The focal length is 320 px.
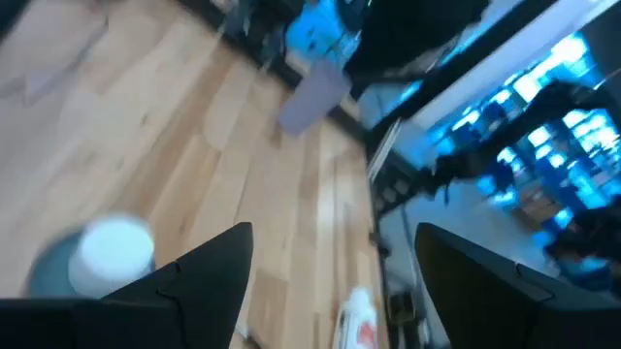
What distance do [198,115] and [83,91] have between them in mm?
138

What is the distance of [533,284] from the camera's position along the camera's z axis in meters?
0.065

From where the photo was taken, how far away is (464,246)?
0.282 ft

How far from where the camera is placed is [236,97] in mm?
544

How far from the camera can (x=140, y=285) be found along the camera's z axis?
62 millimetres

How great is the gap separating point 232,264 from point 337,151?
61.3 centimetres

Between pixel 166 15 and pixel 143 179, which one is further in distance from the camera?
pixel 166 15

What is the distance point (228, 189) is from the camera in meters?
0.412

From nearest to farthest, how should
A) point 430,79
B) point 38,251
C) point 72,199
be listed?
1. point 38,251
2. point 72,199
3. point 430,79

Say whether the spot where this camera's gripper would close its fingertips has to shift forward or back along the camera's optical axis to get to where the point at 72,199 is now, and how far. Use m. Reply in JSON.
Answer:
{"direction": "forward", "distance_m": 0.169}

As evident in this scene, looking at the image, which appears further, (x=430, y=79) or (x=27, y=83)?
(x=430, y=79)

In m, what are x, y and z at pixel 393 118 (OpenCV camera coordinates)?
(0.192, -0.140, 0.747)

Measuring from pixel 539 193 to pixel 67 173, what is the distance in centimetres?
505.4

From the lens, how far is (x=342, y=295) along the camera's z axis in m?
0.445

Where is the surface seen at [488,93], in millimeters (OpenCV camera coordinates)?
(2427, -1159, 4303)

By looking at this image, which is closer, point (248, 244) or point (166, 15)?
point (248, 244)

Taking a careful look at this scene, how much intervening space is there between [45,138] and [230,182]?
19.7cm

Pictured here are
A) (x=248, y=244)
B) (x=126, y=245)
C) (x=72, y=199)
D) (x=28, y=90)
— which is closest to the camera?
(x=248, y=244)

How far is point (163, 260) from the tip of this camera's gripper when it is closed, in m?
0.256

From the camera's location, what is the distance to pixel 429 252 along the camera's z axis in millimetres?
98

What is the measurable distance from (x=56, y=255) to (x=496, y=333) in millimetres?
164

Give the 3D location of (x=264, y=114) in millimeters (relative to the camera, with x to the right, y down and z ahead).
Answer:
(-88, -114, 573)

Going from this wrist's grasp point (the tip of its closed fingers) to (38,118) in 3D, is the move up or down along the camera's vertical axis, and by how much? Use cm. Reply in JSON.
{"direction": "up", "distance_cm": 7.5}

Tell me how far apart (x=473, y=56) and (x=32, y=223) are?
0.731 meters

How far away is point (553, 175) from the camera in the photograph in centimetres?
404.5

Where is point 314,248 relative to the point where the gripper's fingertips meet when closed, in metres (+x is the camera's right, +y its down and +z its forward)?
(-0.007, 0.085, 0.351)

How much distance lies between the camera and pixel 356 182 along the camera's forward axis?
2.184 feet
